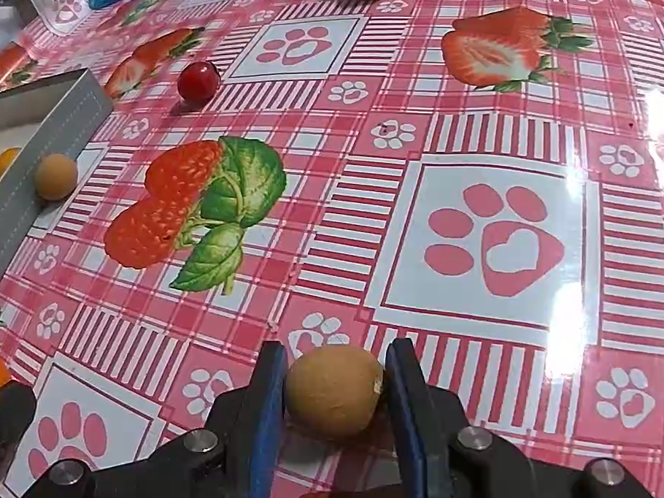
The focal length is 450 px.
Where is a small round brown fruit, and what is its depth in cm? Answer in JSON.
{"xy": [335, 384], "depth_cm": 10.6}
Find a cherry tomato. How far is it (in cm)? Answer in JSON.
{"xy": [201, 78], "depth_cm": 22.9}
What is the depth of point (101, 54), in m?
0.350
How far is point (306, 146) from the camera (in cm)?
19.5
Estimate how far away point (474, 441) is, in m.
0.076
